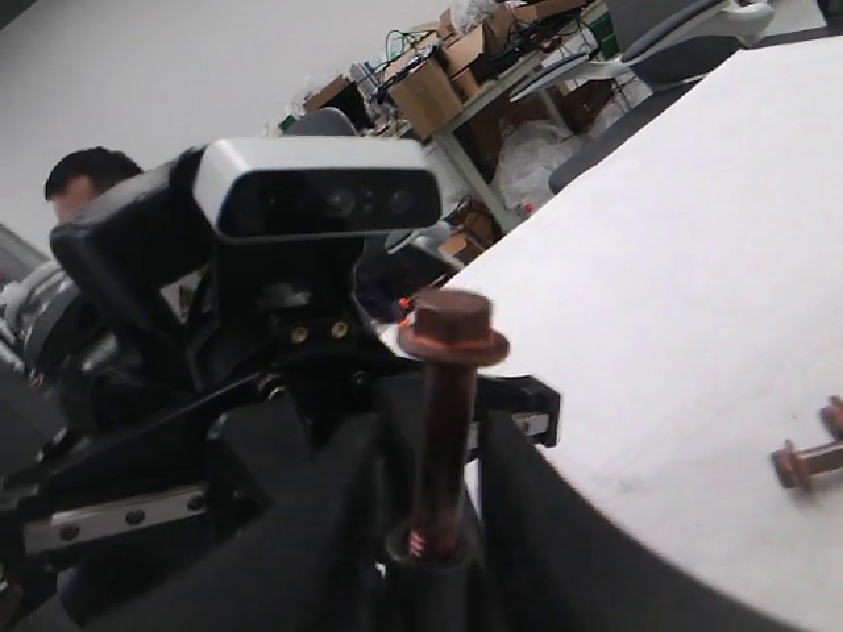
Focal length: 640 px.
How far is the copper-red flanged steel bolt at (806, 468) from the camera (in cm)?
25.0
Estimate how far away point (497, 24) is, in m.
2.211
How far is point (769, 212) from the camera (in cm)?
40.3
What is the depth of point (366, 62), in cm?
336.0
